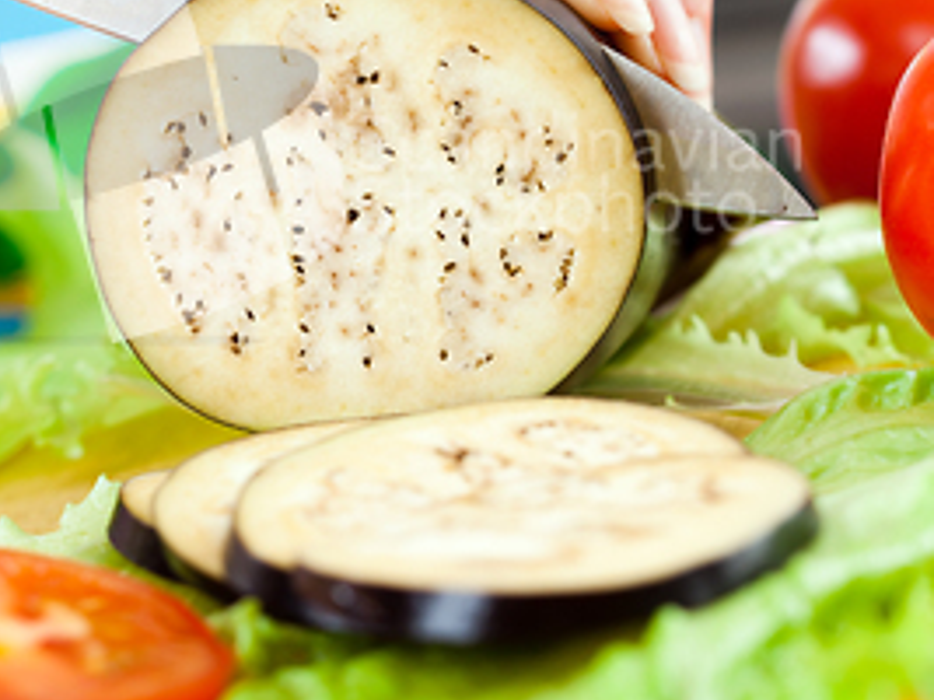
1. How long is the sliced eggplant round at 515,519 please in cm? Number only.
8.2
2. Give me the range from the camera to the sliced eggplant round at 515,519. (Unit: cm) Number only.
34.9
